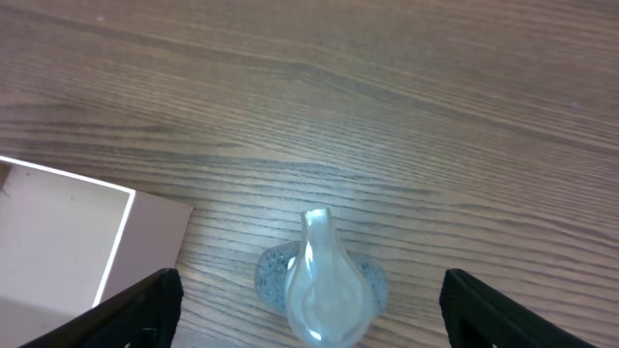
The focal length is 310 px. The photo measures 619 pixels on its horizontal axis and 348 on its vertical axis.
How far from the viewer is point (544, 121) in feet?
1.03

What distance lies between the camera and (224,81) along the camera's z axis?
12.78 inches

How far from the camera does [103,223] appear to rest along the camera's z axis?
0.960 feet

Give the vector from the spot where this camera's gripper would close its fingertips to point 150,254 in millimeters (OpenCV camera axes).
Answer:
(-113, 25, 132)

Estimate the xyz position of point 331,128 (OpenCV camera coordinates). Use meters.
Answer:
(0.024, -0.044, 0.314)

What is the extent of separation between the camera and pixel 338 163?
1.004ft

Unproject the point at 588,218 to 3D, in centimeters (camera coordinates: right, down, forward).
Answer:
(26.7, 4.4, 29.4)

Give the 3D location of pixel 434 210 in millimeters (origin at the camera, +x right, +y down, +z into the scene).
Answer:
(121, 36, 297)

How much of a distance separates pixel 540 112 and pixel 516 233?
128 millimetres

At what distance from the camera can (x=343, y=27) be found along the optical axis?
337 mm

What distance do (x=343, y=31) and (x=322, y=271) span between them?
286mm

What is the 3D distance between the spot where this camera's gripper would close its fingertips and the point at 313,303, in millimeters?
35

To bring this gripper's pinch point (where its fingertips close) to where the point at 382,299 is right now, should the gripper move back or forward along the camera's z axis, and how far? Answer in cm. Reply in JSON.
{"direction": "forward", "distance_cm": 9.7}

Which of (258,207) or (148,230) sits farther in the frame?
(258,207)

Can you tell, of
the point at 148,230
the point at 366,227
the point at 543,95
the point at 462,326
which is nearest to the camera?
the point at 462,326

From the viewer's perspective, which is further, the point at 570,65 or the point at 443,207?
the point at 570,65

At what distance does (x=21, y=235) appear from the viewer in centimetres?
29.1

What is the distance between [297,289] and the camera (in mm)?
128

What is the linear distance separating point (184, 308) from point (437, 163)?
27.2 cm

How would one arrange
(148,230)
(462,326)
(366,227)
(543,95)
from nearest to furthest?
(462,326), (148,230), (366,227), (543,95)

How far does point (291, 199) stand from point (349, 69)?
14.9 cm

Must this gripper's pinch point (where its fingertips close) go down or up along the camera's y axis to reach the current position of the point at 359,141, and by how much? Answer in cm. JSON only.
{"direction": "up", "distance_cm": 6.6}

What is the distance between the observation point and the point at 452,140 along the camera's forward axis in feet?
1.02

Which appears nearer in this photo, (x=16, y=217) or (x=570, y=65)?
(x=16, y=217)

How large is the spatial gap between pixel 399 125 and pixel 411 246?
118 millimetres

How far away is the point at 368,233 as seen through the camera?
0.959 ft

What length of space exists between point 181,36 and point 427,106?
0.888 ft
